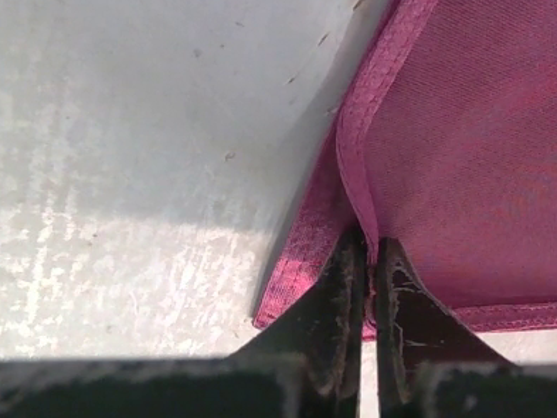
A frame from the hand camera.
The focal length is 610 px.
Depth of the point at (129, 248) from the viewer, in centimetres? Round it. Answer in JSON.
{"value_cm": 14}
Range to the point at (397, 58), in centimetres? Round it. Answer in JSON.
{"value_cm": 11}
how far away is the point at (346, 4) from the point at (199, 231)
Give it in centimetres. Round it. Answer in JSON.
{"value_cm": 6}
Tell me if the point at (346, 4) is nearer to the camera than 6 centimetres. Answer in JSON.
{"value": false}
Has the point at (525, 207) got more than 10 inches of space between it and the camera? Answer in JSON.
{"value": false}
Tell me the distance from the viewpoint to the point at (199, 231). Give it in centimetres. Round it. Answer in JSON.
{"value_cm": 14}
